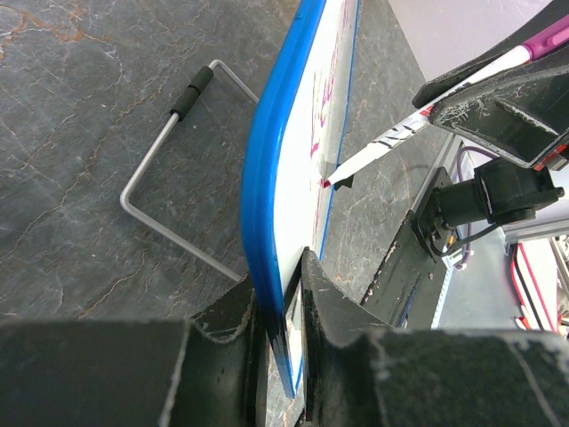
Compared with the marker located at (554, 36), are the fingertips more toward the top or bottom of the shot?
bottom
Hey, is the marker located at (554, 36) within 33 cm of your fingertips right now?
yes
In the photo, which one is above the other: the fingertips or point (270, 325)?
the fingertips
